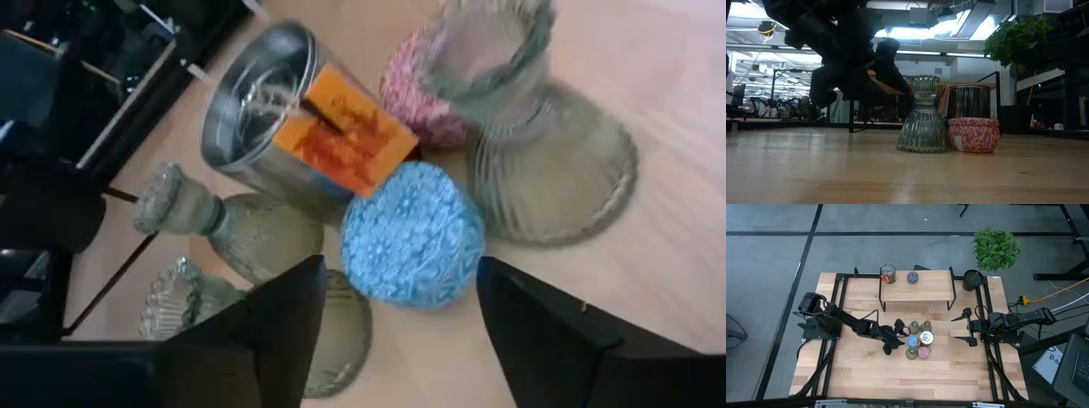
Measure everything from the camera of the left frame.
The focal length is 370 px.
[INFO] the blue holder at <411, 232> physical width: 6.0 centimetres
